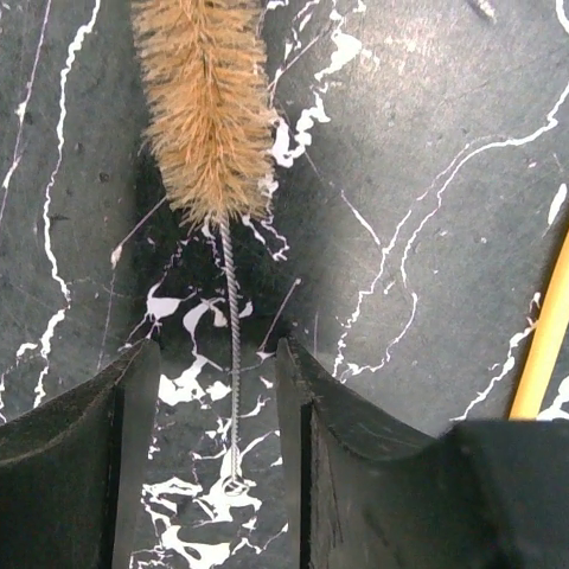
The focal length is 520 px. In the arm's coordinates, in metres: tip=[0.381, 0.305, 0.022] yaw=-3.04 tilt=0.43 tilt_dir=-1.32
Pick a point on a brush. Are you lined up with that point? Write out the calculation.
Brush: pixel (200, 46)
Going straight down, the gripper lands at: (216, 342)
Gap right in the picture ≈ -0.001 m
Gap up in the picture ≈ 0.080 m
Picture right, in the arm's axes = (cos(yaw), sin(yaw)) = (cos(-3.04), sin(-3.04)) = (-0.995, -0.101)
Picture up, in the arm's axes = (-sin(yaw), cos(yaw)) = (0.101, -0.995)
Move = gap right × picture right + gap up × picture up = -0.001 × (-0.995, -0.101) + 0.080 × (0.101, -0.995) = (0.009, -0.079) m
New position = tip + move = (0.381, 0.305) + (0.009, -0.079) = (0.390, 0.226) m
Length of the move = √(0.009² + (-0.079)²) = 0.080 m
Lined up (within 0.02 m)? 0.080 ≥ 0.02, so no
